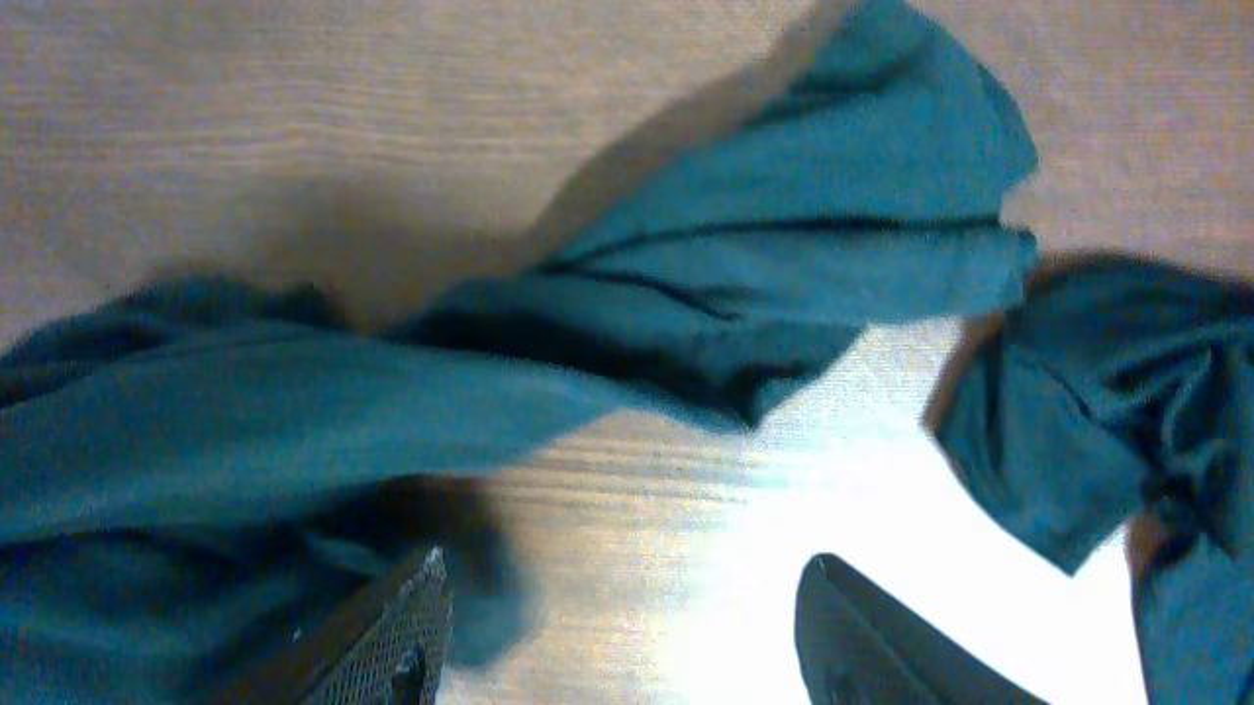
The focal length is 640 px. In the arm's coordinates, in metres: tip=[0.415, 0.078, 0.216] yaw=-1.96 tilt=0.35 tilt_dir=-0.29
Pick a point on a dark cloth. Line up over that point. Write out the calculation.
Dark cloth: pixel (1100, 422)
Where the gripper would land: (639, 399)
Error right in the image: about 0.214 m
Error up in the image: about -0.014 m
Image right, in the arm's axes = (cos(yaw), sin(yaw)) = (cos(-1.96), sin(-1.96)) = (-0.379, -0.925)
Image up, in the arm's axes = (-sin(yaw), cos(yaw)) = (0.925, -0.379)
Move = error right * image right + error up * image up = 0.214 * (-0.379, -0.925) + (-0.014) * (0.925, -0.379) = (-0.094, -0.193) m
Goal = tip + move = (0.415, 0.078) + (-0.094, -0.193) = (0.321, -0.115) m
Distance to move = sqrt((-0.094)^2 + (-0.193)^2) = 0.215 m
Lined up before moving (within 0.02 m)? 0.215 >= 0.02, so no
